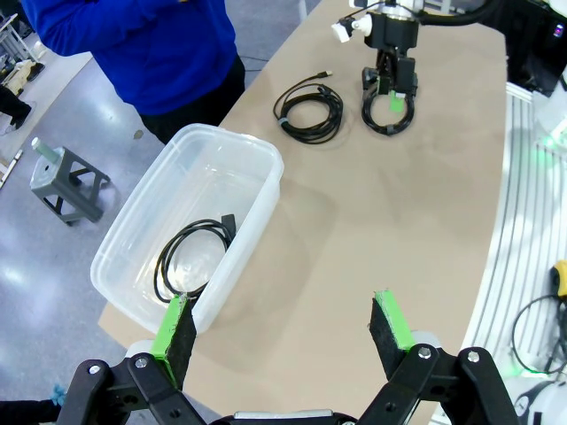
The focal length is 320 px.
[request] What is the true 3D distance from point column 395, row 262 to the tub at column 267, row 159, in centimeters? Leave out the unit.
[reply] 26.9
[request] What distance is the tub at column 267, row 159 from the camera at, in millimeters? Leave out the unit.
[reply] 515
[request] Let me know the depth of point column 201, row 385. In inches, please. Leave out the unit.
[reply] 18.2
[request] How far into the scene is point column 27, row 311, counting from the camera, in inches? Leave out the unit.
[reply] 62.1
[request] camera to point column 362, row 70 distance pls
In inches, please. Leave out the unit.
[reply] 26.0
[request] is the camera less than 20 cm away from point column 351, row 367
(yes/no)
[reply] no
